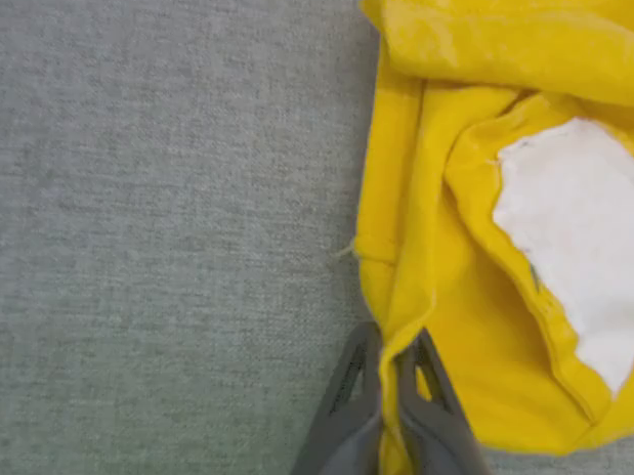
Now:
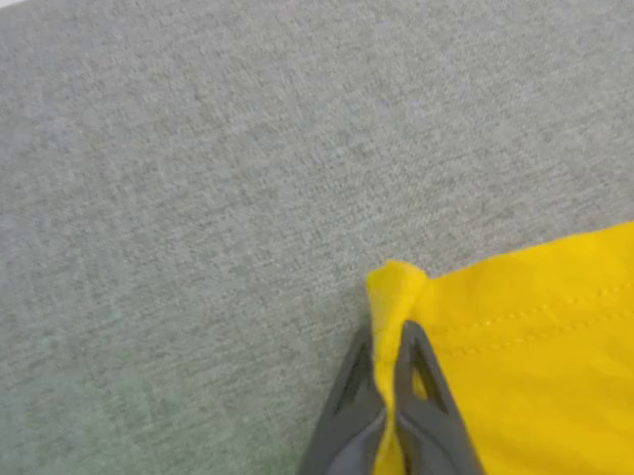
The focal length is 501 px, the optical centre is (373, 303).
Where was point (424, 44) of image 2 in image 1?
out of view
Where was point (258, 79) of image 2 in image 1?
out of view
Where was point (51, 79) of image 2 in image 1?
out of view
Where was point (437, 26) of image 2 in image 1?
out of view
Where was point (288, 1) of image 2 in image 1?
out of view
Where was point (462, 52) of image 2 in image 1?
out of view
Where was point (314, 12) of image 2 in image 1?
out of view
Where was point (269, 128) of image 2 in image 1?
out of view
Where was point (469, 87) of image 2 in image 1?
out of view
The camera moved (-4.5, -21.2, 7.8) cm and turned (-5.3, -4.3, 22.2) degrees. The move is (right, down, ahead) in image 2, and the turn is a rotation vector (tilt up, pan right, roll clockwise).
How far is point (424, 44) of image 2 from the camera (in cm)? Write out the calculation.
Match in image 1: out of view, so can't triangulate
Estimated depth ~ 11.7 cm
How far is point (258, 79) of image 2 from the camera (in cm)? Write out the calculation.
Match in image 1: out of view, so can't triangulate
Estimated depth ~ 11.1 cm
